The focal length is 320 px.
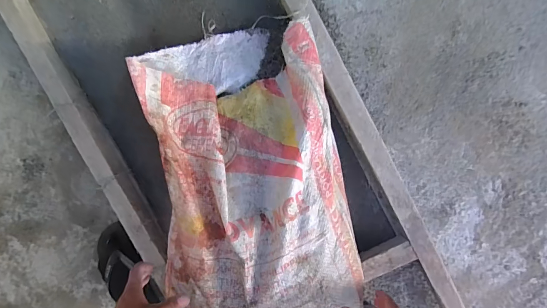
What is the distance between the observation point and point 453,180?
694 mm

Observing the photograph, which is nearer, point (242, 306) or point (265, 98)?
point (242, 306)

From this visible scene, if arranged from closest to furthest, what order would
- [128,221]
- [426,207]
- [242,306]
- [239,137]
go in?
1. [242,306]
2. [239,137]
3. [128,221]
4. [426,207]

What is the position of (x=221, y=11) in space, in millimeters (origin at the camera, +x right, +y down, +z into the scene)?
(-101, -274, 625)

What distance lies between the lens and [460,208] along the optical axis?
2.292 feet

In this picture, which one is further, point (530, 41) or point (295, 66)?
point (530, 41)

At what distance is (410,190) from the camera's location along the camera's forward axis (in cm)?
69.2

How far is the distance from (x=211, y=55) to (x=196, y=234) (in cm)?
32.6

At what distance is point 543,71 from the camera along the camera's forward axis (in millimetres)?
667

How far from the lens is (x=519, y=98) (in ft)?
2.202

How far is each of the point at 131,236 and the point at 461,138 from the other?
0.700 m

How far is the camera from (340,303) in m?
0.541

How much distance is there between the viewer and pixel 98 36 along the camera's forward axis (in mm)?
647

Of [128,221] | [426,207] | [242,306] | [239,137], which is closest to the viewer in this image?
[242,306]

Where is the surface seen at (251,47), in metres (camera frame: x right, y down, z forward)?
(-0.043, -0.201, 0.615)

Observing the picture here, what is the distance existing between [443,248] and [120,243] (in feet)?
2.234

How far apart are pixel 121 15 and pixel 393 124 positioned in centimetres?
59.4

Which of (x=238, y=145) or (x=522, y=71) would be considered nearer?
(x=238, y=145)

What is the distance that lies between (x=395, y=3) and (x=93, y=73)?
24.53 inches

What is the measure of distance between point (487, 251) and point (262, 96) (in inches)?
22.76

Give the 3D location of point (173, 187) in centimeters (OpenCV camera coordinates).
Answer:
(-16.4, 5.4, 51.2)

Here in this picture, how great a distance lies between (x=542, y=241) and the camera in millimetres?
704

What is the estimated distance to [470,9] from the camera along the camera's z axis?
656mm
